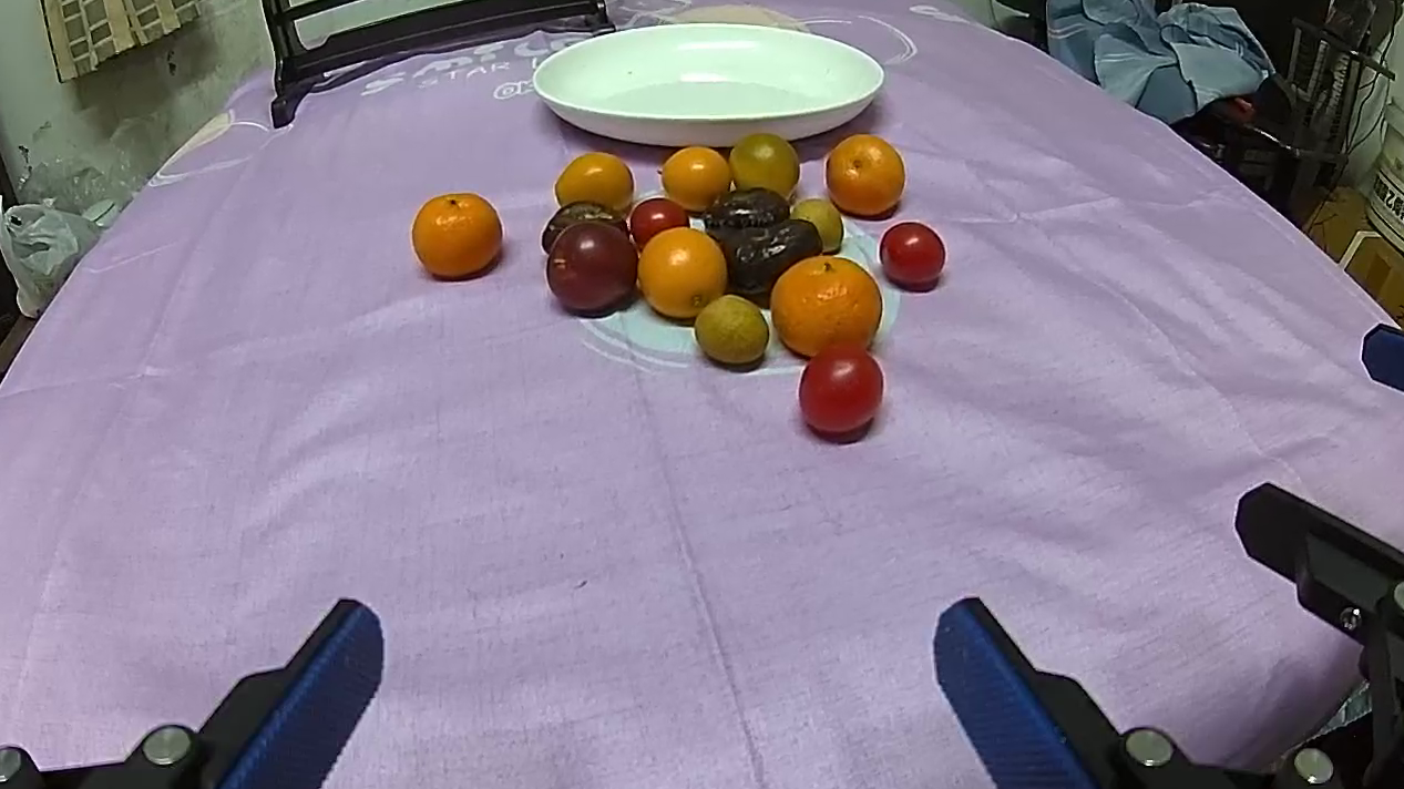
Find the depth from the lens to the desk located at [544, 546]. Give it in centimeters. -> ~21.0 centimeters.
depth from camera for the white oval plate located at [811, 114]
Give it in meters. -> ~0.371 meters.
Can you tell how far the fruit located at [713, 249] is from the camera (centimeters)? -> ~27.6 centimeters.
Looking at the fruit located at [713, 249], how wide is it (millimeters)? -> ~36 millimeters.
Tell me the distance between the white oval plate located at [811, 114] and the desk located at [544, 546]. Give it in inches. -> ~11.8 inches.
